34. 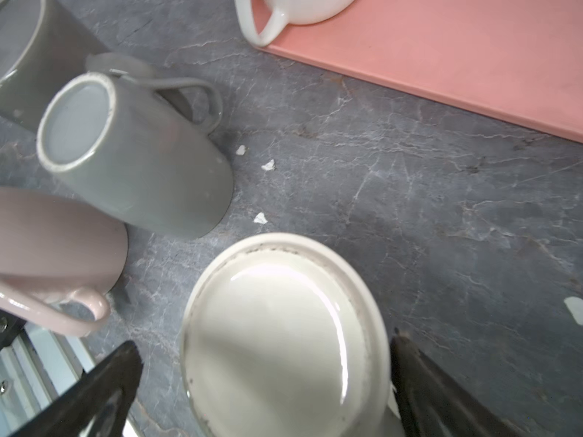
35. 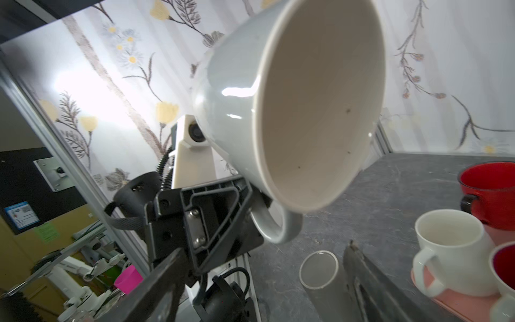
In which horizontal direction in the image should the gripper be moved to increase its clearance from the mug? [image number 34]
right
